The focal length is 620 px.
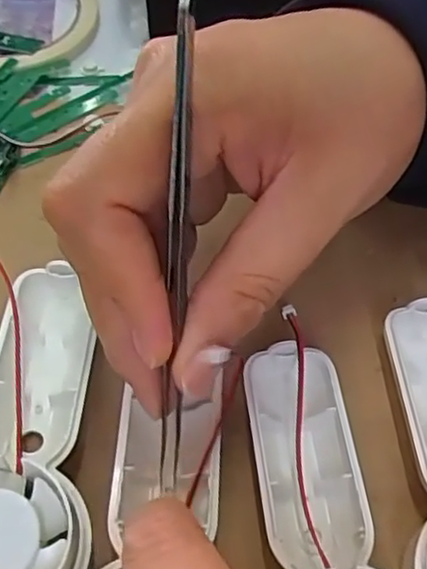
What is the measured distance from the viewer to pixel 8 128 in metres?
0.27

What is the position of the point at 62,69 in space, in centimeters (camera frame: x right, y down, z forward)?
(-7.1, -10.2, 29.7)

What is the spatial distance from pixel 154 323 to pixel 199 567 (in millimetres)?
54

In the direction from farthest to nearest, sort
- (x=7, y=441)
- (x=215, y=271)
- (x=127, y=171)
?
(x=7, y=441)
(x=215, y=271)
(x=127, y=171)

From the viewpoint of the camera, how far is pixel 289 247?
0.15 metres

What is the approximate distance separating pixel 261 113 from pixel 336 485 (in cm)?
11.4

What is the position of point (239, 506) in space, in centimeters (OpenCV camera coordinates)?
(0.8, 6.6, 18.5)

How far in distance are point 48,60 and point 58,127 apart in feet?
0.15

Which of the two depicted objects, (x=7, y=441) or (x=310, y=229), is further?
(x=7, y=441)

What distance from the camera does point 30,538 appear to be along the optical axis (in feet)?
0.52

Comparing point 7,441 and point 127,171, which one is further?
point 7,441

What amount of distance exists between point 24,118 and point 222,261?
159 millimetres

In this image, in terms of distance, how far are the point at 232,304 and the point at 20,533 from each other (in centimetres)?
7.9

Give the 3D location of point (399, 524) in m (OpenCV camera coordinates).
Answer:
(0.057, 0.073, 0.188)

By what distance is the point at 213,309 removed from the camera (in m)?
0.15

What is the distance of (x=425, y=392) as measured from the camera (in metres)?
0.21

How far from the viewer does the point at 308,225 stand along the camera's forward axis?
15.5cm

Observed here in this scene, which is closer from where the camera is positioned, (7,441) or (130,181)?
(130,181)

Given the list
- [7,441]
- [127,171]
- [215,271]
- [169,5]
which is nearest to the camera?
[127,171]

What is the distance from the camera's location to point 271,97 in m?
0.14

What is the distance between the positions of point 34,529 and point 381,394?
0.12m

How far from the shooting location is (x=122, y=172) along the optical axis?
13.1cm

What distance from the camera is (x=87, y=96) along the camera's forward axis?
0.28m
